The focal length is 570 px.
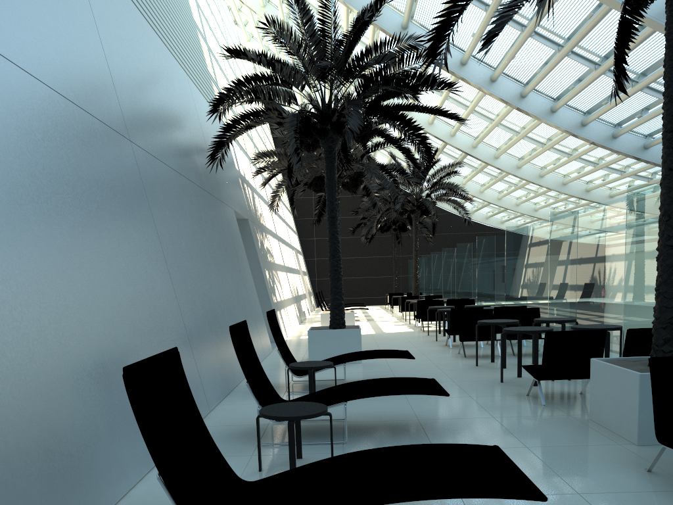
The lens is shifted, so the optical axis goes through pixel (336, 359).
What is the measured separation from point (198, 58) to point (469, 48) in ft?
23.0

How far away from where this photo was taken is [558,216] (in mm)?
10316

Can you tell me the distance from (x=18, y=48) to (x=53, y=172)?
0.95 meters

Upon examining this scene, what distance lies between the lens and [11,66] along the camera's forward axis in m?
4.20

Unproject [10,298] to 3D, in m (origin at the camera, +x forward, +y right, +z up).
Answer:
(3.45, -1.96, 0.36)

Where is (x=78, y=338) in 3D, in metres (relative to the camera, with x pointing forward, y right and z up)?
(4.16, -1.87, 0.15)

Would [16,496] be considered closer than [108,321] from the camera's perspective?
Yes

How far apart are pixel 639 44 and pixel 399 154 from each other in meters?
17.2

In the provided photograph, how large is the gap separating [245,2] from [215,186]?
14.5 metres

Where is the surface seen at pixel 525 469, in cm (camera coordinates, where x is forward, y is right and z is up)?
(453, 149, -87)

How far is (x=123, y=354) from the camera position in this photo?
487 cm

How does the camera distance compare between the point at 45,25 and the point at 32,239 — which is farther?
the point at 45,25

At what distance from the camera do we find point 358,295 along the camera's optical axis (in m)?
35.6

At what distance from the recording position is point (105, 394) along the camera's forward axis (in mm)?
4359

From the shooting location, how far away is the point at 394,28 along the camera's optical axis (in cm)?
1598

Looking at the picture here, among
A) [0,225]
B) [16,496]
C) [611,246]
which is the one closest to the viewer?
[16,496]

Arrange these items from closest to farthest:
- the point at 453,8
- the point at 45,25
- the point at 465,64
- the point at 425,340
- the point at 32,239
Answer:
the point at 32,239 → the point at 45,25 → the point at 453,8 → the point at 425,340 → the point at 465,64

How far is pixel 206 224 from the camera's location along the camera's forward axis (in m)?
9.54

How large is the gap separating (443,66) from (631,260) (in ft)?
36.1

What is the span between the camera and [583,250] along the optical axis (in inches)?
399

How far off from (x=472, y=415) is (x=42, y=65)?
5237 mm

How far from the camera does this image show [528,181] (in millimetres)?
22424

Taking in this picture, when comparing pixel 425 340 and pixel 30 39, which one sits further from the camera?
pixel 425 340
